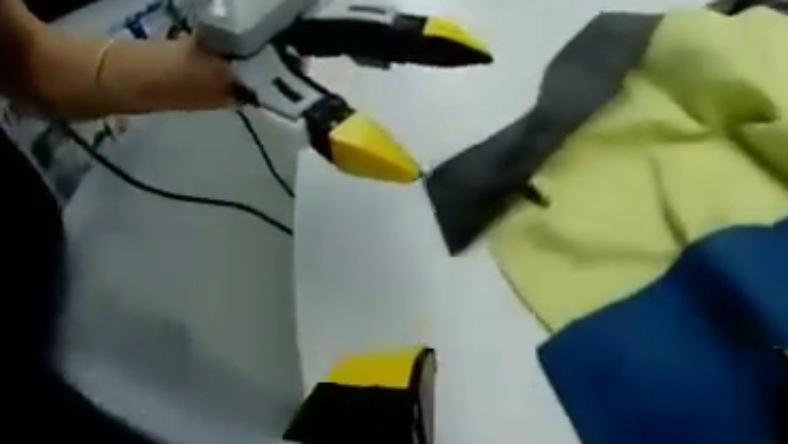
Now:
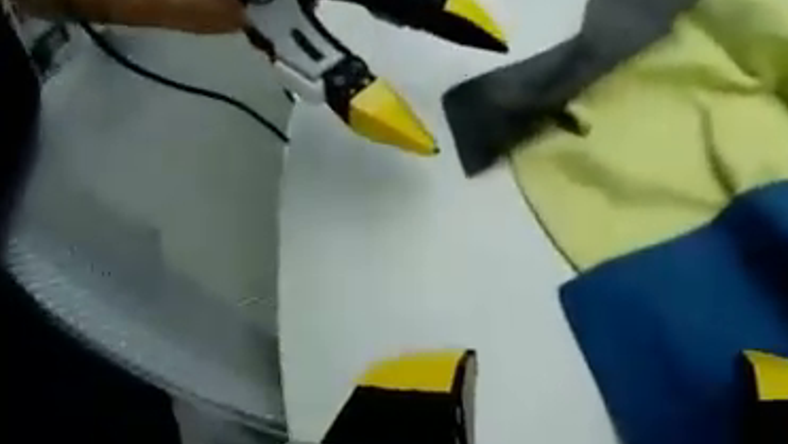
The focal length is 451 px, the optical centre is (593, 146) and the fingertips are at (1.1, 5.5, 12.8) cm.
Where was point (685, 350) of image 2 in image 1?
[650, 393]
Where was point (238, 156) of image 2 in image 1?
[249, 252]
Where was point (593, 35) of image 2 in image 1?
[549, 105]
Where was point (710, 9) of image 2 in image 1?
[656, 62]
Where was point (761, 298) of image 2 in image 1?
[713, 340]
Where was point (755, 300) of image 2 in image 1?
[708, 342]
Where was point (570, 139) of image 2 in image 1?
[536, 211]
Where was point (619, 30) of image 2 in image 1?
[573, 96]
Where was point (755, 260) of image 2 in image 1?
[707, 306]
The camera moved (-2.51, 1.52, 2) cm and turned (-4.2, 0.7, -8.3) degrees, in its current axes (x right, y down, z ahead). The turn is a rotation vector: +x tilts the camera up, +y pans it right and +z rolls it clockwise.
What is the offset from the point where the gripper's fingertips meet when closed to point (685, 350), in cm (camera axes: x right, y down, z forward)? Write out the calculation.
In image 1: (650, 393)
Lens distortion: too large to triangulate
Depth by eye: about 13.6 cm
Right of the camera: about 3.0 cm
Down from the camera: about 6.7 cm
From the fingertips = (right, down, depth) - fingertips = (3.0, 6.7, 13.6) - (1.1, 5.5, 12.8) = (1.9, 1.2, 0.8) cm
Between the fingers? maybe
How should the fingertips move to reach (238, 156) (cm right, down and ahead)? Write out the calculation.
In image 1: (249, 252)
Lens distortion: too large to triangulate
Depth by eye: about 22.1 cm
Right of the camera: about -22.5 cm
Down from the camera: about 0.6 cm
From the fingertips = (right, down, depth) - fingertips = (-22.5, 0.6, 22.1) - (1.1, 5.5, 12.8) = (-23.6, -4.9, 9.3) cm
Between the fingers? no
